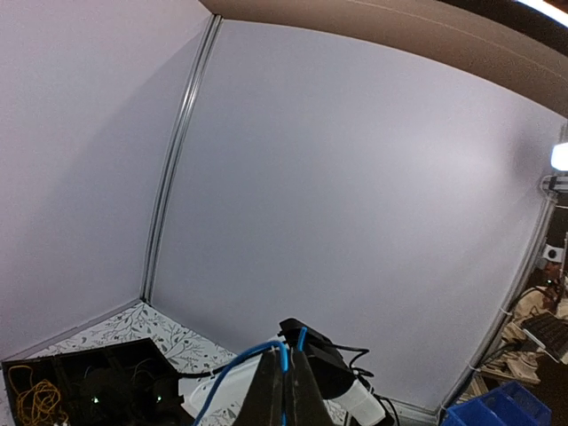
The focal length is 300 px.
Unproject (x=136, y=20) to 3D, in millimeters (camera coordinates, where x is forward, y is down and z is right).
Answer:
(544, -430, -332)

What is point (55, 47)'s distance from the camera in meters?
0.40

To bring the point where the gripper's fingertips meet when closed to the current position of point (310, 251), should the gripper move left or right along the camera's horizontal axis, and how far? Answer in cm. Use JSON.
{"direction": "right", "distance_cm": 7.4}

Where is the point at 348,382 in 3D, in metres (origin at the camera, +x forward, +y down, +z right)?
(0.385, 0.253, 0.097)

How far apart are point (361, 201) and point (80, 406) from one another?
76.9 centimetres

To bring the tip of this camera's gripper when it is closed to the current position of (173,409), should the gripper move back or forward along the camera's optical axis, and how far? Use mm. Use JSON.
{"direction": "forward", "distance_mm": 245}

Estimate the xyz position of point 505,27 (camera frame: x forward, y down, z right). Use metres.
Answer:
(1.574, -1.387, 1.705)

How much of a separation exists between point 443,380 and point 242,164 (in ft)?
2.78

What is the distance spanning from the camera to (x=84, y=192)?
60.0 centimetres

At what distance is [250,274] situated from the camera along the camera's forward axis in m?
0.83

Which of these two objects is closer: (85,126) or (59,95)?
(59,95)

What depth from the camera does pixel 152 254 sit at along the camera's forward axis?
912 millimetres

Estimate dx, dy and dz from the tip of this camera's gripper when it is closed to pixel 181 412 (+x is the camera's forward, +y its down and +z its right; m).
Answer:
(0.249, 0.232, -0.140)

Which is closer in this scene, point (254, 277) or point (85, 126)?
point (85, 126)

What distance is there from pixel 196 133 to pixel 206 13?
0.37 metres

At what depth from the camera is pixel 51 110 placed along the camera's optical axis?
1.465 feet

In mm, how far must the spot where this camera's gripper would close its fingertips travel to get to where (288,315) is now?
759

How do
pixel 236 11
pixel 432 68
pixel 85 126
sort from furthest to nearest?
pixel 236 11
pixel 432 68
pixel 85 126

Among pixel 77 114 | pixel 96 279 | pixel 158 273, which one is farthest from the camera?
pixel 158 273

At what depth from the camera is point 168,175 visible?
2.850 feet

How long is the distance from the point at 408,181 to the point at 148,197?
0.72m

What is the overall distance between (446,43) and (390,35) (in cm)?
52.5

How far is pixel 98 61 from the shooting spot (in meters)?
0.51

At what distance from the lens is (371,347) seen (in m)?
0.75

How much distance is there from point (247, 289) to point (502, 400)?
89.6 centimetres

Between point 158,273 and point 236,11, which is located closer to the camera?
point 158,273

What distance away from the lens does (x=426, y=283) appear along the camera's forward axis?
69.4cm
